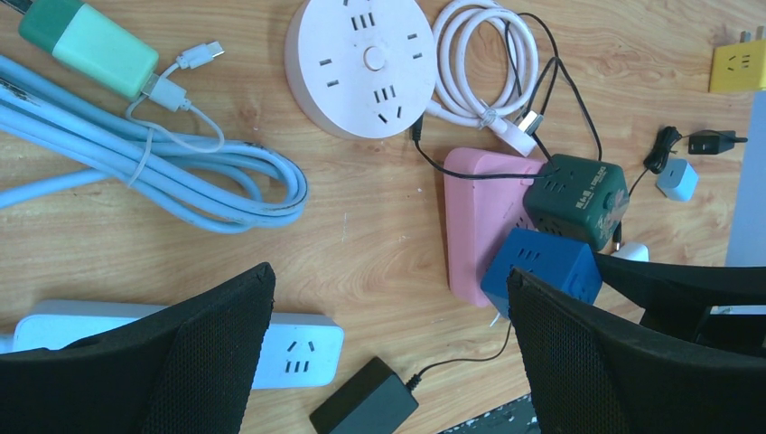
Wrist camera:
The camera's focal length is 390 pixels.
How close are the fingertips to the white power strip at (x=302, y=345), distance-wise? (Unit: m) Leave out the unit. 0.138
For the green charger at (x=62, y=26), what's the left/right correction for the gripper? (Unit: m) 0.138 left
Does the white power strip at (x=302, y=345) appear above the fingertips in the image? no
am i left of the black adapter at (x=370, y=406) no
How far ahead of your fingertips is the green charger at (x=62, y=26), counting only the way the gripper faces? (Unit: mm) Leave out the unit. 82
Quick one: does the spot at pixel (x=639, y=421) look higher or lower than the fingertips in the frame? lower
